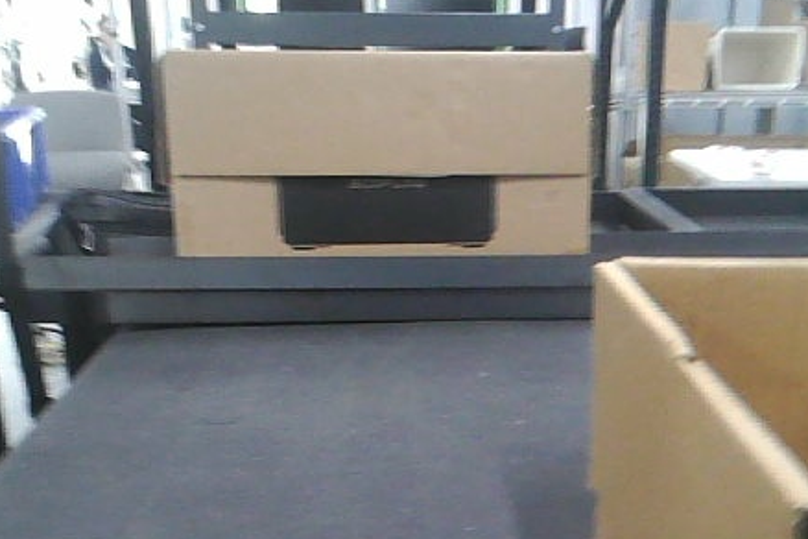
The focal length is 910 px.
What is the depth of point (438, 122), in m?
0.991
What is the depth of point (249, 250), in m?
1.008
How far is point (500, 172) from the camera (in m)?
1.015
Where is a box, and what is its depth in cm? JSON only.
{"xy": [371, 152], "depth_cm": 99.0}
